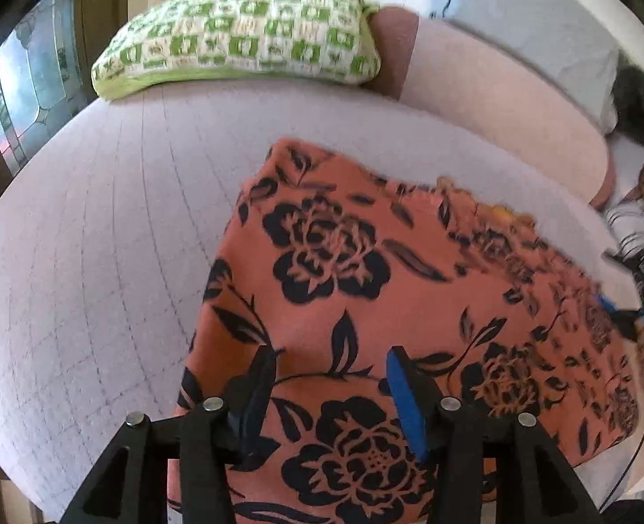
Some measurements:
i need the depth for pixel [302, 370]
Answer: 0.133 m
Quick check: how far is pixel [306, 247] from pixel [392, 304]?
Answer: 0.064 m
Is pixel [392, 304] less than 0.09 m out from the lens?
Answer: no
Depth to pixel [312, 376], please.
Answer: 0.133 m
